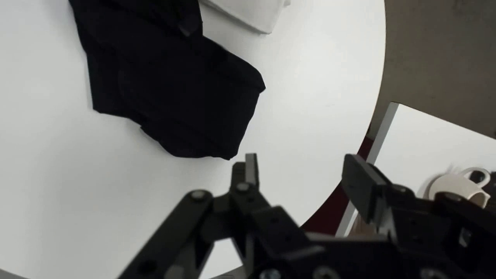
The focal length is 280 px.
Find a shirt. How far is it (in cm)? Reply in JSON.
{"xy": [174, 88], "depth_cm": 47.7}
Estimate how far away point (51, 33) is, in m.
0.412
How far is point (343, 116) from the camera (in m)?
0.625
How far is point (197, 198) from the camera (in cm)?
11.5
